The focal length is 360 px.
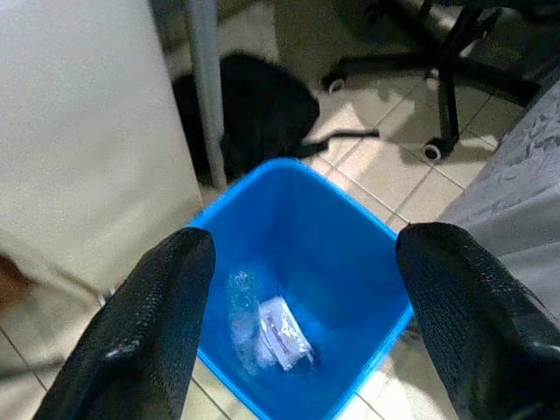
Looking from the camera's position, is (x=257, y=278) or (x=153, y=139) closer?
(x=153, y=139)

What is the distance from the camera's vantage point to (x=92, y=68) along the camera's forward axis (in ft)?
1.116

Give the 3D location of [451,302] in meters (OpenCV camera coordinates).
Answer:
(0.034, 0.019, 0.073)

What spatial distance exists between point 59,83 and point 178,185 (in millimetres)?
296

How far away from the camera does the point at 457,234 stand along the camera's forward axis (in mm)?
80

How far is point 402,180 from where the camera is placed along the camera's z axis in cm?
94.5

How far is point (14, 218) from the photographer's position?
38.1 centimetres

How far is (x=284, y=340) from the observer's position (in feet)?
2.195

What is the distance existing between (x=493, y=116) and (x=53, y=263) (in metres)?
1.129

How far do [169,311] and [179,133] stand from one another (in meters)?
0.493

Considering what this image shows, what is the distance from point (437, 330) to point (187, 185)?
59.6cm

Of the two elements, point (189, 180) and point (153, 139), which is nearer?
point (153, 139)

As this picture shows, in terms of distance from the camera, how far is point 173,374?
0.069 metres

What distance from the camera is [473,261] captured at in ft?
0.233

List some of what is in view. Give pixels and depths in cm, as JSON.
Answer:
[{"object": "tiled floor", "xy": [386, 166], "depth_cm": 96.0}]

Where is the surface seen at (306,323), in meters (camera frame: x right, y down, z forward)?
(0.044, 0.225, 0.703)

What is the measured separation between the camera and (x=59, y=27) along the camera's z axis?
294 mm

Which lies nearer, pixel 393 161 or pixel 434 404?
pixel 434 404
